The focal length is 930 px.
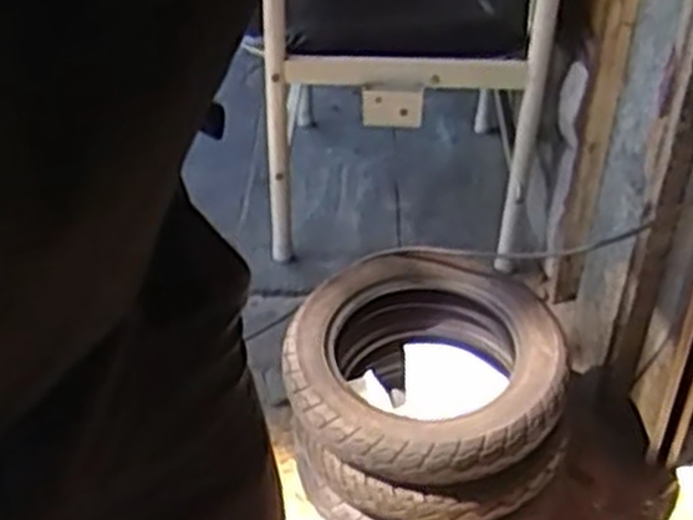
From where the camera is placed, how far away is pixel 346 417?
45.57 inches

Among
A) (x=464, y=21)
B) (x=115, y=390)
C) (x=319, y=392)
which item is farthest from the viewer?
(x=464, y=21)

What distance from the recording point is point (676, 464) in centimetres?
136.7

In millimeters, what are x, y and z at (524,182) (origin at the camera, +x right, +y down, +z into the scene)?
(289, -126, 1551)

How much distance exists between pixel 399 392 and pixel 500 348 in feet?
0.56

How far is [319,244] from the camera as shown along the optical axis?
167.7cm

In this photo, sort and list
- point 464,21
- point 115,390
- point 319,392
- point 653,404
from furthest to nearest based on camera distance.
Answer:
point 464,21 → point 653,404 → point 319,392 → point 115,390

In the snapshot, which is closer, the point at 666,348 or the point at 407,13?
the point at 666,348

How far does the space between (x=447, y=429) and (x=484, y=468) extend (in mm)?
67

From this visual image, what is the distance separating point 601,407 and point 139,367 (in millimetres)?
1110

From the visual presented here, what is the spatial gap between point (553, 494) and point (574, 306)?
35.4 centimetres

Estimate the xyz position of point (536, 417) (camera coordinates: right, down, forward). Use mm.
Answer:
(237, 198, 1175)

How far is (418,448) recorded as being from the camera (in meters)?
1.13

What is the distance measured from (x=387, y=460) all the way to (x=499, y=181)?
86.8cm

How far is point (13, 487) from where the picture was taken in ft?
1.41

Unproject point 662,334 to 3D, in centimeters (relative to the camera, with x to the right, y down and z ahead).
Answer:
(42.7, 10.2, 128.9)

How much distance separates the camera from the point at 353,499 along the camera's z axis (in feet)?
3.95

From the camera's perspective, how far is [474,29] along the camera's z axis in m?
1.47

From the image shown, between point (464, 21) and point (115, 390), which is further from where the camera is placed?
point (464, 21)

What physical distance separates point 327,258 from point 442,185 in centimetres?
37.5

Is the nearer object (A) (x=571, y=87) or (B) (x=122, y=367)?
(B) (x=122, y=367)

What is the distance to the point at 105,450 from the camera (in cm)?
46.0

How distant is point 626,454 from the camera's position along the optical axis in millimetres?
1364
